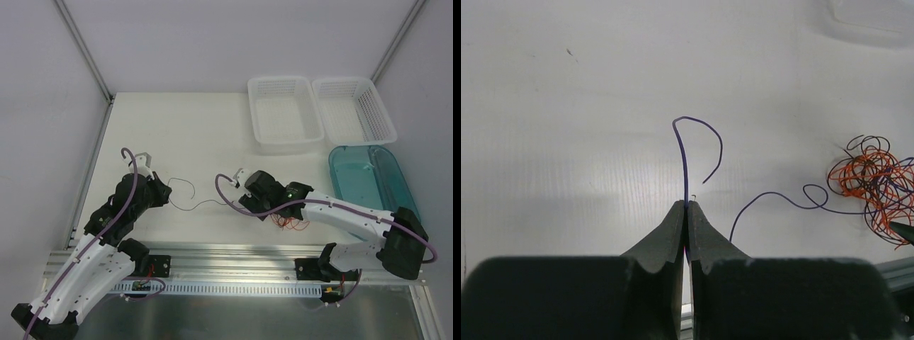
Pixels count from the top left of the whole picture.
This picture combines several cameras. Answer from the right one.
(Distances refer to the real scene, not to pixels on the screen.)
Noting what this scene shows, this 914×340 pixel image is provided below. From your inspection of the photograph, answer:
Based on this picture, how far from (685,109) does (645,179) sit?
0.314ft

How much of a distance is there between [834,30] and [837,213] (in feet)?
0.936

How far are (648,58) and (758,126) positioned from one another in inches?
6.38

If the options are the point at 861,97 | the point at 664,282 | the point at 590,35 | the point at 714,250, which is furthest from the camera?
the point at 861,97

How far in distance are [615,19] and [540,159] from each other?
0.568 ft

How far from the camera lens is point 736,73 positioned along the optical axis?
354mm

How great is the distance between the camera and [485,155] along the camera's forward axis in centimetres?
25.5

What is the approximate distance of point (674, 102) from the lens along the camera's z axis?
0.322 metres

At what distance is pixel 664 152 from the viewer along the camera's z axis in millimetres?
314

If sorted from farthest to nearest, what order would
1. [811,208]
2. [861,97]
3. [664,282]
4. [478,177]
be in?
1. [861,97]
2. [811,208]
3. [478,177]
4. [664,282]

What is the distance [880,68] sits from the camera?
0.454 m

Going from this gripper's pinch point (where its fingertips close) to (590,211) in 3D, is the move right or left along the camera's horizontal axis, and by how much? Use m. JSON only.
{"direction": "left", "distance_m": 0.091}

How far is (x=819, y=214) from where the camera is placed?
0.391 meters

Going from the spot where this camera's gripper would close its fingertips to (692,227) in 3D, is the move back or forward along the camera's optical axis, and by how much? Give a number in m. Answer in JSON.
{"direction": "back", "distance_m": 0.047}

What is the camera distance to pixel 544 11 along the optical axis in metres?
0.279

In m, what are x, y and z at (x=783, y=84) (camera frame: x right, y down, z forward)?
(0.142, -0.131, 0.379)

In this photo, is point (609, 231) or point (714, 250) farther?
point (609, 231)

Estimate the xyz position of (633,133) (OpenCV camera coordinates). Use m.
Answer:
(-0.053, -0.049, 0.303)

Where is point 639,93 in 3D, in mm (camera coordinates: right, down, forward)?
(-47, -94, 308)

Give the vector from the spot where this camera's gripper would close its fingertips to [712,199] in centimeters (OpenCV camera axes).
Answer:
(3.9, 0.8, 18.3)

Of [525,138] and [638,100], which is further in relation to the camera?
[638,100]

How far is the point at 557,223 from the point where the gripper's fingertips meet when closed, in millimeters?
174

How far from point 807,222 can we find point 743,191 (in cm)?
11.4

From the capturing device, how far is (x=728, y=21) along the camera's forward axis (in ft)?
1.162

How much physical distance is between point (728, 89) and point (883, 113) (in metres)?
0.298

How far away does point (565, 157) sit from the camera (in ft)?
0.913

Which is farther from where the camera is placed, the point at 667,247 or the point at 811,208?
the point at 811,208
